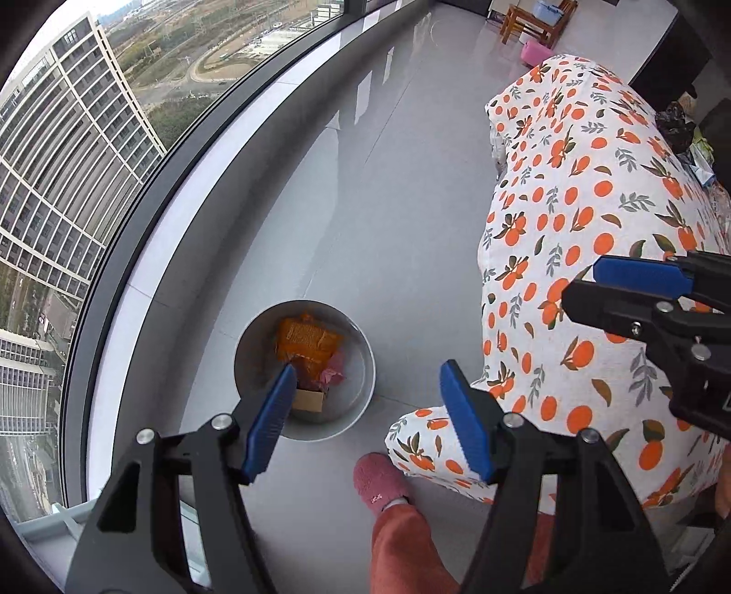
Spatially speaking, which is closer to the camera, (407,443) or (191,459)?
(191,459)

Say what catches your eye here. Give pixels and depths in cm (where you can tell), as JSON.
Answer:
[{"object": "crumpled pink scrap", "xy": [336, 370], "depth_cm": 58.2}, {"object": "curved dark-framed window wall", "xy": [151, 192]}, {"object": "fuzzy pink slipper", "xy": [382, 480], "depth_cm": 55.3}, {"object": "round metal bin", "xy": [361, 393]}, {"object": "small brown cardboard box", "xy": [309, 400], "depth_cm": 50.2}, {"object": "glossy grey tiled floor", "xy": [375, 220], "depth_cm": 77.8}]

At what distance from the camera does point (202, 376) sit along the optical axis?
63.1 centimetres

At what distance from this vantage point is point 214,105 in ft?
2.056

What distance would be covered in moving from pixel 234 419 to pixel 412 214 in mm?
792

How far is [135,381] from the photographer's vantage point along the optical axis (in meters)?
0.481

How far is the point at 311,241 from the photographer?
748 mm

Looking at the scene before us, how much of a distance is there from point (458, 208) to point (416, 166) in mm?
203

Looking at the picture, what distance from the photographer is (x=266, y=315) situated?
1.402 feet

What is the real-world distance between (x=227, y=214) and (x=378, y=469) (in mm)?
770

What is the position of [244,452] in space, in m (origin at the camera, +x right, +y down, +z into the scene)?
(-0.036, 0.045, 0.067)

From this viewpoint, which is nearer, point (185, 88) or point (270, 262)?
point (270, 262)

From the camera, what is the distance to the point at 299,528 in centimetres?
53.7

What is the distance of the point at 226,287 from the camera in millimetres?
699

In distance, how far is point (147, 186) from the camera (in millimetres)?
531

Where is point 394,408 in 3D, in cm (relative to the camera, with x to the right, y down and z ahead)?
(6.6, 27.1, 64.5)

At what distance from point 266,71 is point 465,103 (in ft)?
2.872

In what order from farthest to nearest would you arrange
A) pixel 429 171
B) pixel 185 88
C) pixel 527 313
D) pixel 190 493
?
pixel 185 88 → pixel 429 171 → pixel 190 493 → pixel 527 313
